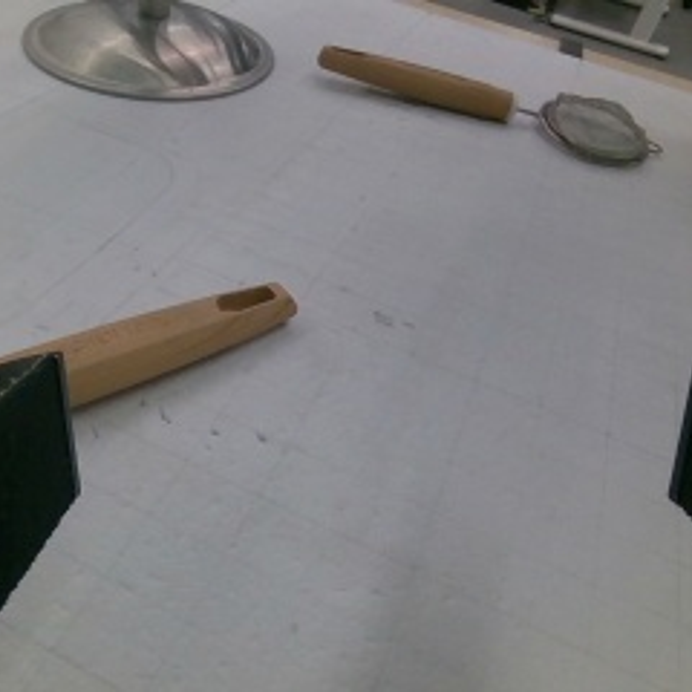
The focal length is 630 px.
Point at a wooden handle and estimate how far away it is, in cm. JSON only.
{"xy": [445, 90], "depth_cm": 37.3}
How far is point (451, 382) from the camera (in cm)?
22.4
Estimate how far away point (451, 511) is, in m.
0.186
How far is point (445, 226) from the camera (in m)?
0.295
